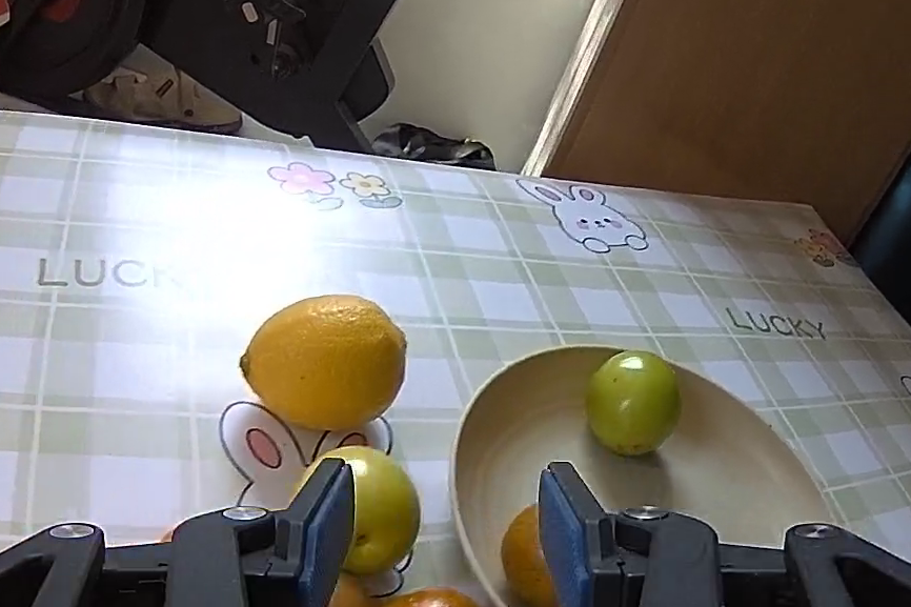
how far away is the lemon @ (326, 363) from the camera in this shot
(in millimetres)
291 millimeters
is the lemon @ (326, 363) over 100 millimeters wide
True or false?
false
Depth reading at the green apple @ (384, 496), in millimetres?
258 millimeters
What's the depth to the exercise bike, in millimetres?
1045 millimeters
